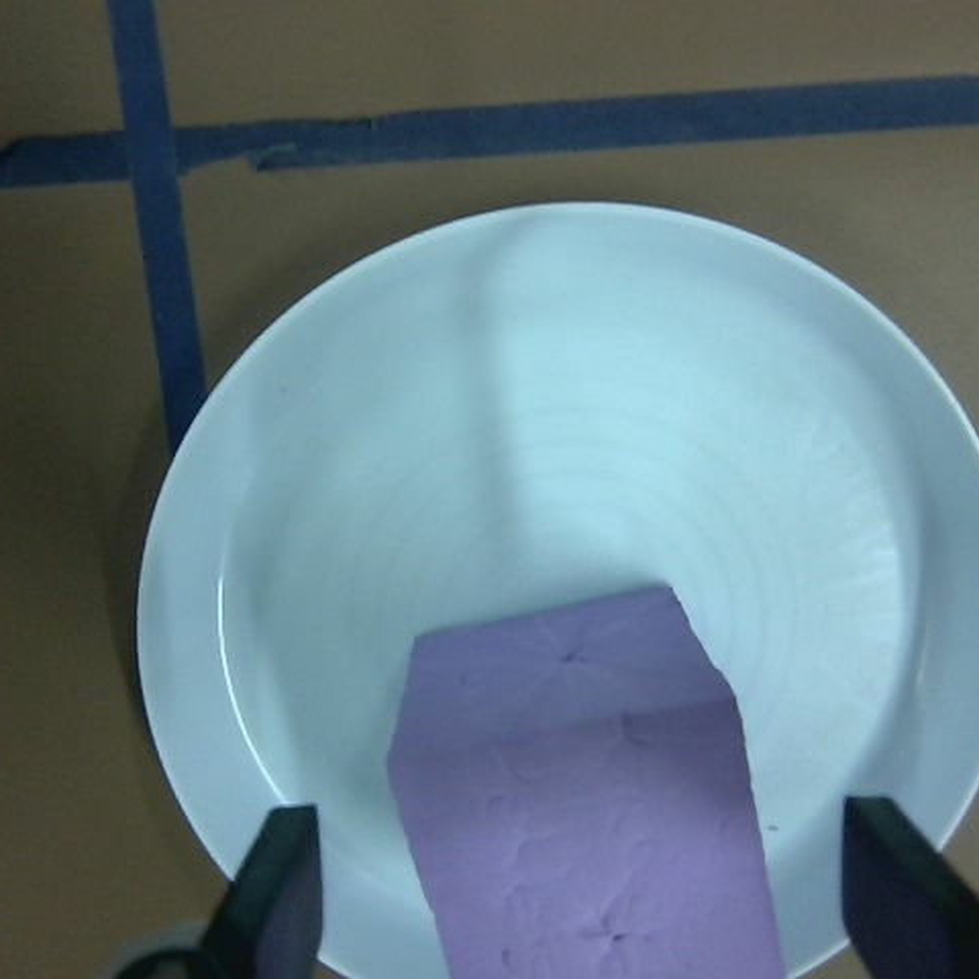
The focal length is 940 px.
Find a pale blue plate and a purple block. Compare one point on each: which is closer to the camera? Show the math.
Pale blue plate: pixel (464, 470), depth ≈ 21.8 cm
Purple block: pixel (594, 818), depth ≈ 16.6 cm
Compare the depths: 16.6 < 21.8
Answer: purple block
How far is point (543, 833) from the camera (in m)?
0.167
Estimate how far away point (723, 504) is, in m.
0.219
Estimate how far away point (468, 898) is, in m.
0.169
